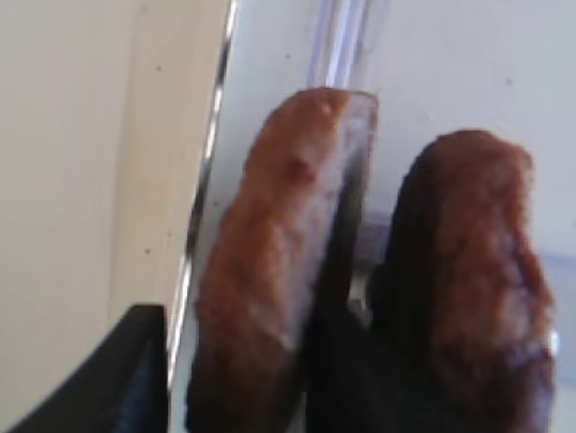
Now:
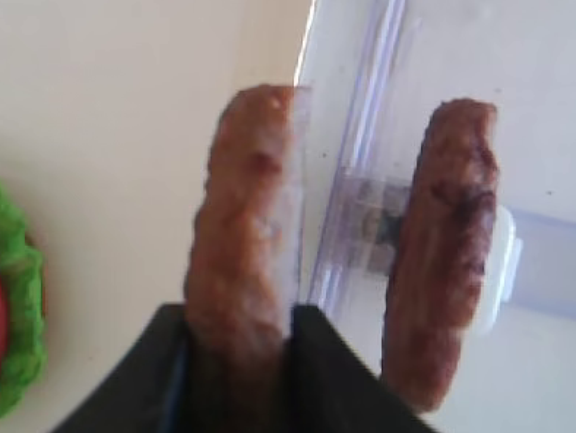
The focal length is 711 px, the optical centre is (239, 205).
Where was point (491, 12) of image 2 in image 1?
out of view
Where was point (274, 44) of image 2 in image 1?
[188, 24]
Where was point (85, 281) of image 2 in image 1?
out of view
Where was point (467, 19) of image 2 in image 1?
out of view
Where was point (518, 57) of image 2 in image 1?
[539, 33]
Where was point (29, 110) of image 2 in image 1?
out of view
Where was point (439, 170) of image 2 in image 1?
[456, 297]
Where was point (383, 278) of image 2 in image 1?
hidden
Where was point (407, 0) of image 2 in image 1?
out of view
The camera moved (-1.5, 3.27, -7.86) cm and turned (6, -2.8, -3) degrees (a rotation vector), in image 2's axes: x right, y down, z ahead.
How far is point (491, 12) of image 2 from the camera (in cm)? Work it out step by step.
Same point in image 1: out of view, so can't triangulate
Estimated depth ≈ 25.4 cm
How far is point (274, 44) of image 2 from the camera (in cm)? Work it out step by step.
Same point in image 1: (188, 24)
Lens distortion: small
With the camera's turn undone = (188, 24) rotated by (-6, 2.8, 3) degrees = (231, 100)
Disparity in y = 100 - 44 = 56 px
Pixels from centre = 100 - 205 = -105 px
Depth = (focal length × move down - pixels from centre × move ahead) / disparity = (711 × 3.27 - (-105) × (-7.86)) / 56 = (2324.97 - 825.3) / 56 = 1499.67 / 56 = 26.8 cm
